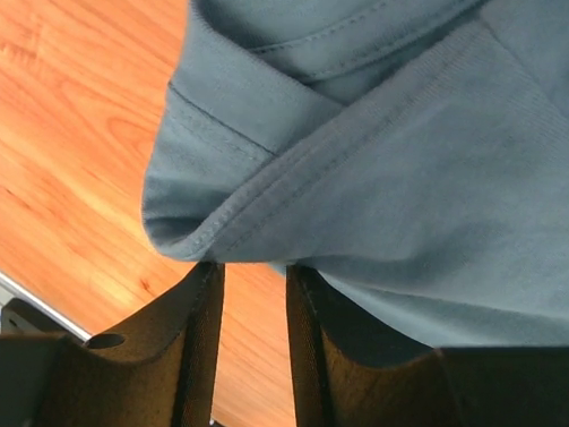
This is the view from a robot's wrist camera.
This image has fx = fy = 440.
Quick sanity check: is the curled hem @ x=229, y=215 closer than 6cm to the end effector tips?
yep
